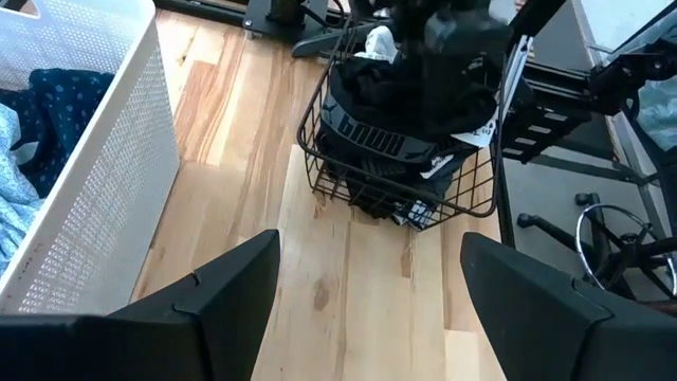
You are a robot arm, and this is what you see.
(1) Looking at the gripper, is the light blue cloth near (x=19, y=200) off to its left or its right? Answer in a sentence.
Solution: With respect to the fingers, the light blue cloth near (x=19, y=200) is located on the left.
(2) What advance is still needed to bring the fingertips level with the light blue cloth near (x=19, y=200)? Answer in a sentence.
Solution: In the pointing direction, the distance still to close between the jaws and the light blue cloth near (x=19, y=200) is 5.9 in.
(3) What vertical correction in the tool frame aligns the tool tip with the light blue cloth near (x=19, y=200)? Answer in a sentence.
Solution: In gripper coordinates, the vertical correction needed to align with the light blue cloth near (x=19, y=200) is 1.6 in down.
